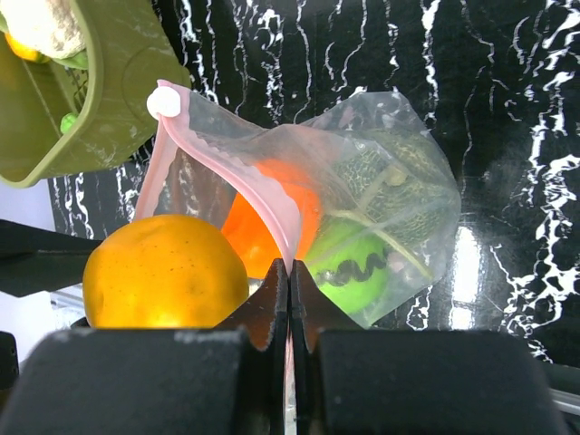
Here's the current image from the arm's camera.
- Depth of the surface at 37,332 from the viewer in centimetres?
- Approx. 77.7 cm.
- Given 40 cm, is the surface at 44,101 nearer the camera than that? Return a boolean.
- False
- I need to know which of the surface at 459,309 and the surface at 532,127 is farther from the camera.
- The surface at 459,309.
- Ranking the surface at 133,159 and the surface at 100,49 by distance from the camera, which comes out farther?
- The surface at 133,159.
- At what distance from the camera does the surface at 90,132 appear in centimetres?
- Approx. 40.5 cm.
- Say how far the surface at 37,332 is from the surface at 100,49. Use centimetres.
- Approx. 70.2 cm.
